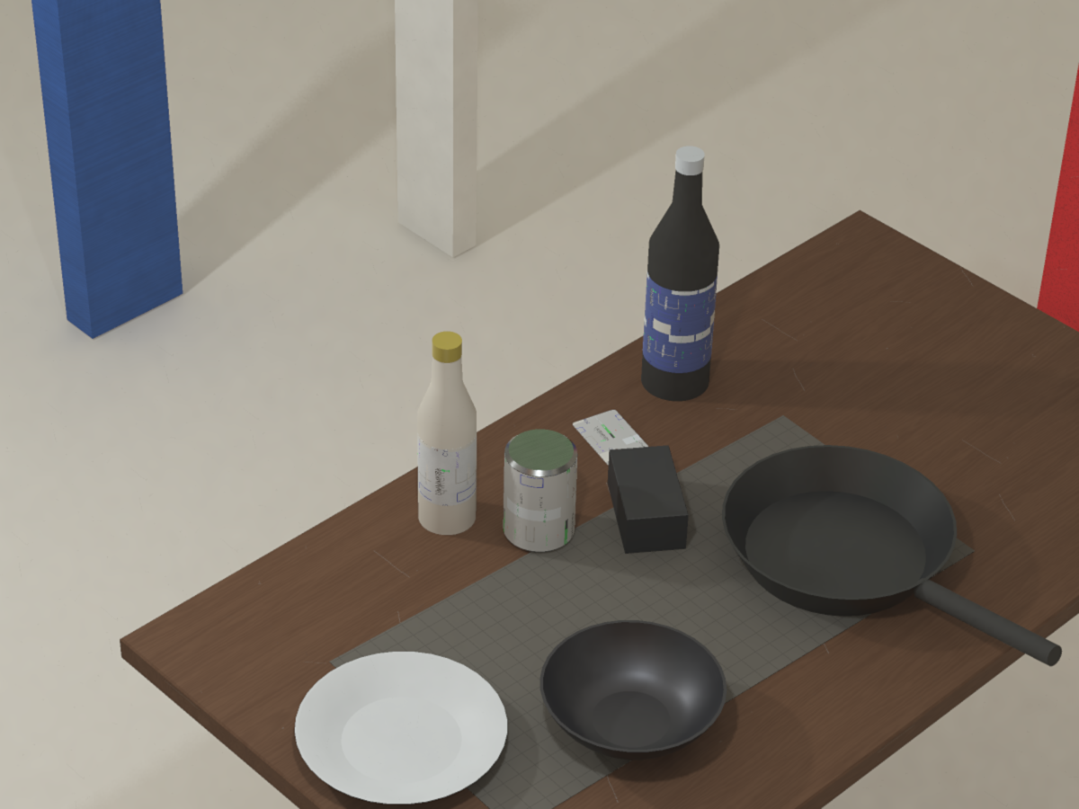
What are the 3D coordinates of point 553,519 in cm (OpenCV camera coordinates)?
(1.4, 11.7, 272.8)

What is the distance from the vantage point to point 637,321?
4137mm

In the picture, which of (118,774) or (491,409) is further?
(491,409)

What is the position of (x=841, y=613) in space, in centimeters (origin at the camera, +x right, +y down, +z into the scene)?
(30.2, 21.0, 268.6)

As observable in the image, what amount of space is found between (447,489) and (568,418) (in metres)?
0.242

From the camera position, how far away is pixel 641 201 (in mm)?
4392

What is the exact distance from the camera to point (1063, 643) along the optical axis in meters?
3.595

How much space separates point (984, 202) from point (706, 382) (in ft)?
5.163

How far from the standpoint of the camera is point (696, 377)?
115.98 inches

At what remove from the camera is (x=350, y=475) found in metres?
3.834

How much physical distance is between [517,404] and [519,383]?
0.050 m

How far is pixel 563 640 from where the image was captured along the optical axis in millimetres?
2584

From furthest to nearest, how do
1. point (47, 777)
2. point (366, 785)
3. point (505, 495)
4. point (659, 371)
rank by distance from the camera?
point (47, 777) → point (659, 371) → point (505, 495) → point (366, 785)

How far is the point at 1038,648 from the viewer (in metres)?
2.562

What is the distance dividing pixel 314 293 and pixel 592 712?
1716 mm

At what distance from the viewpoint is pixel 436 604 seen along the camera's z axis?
269.4 centimetres

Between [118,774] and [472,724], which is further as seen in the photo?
[118,774]
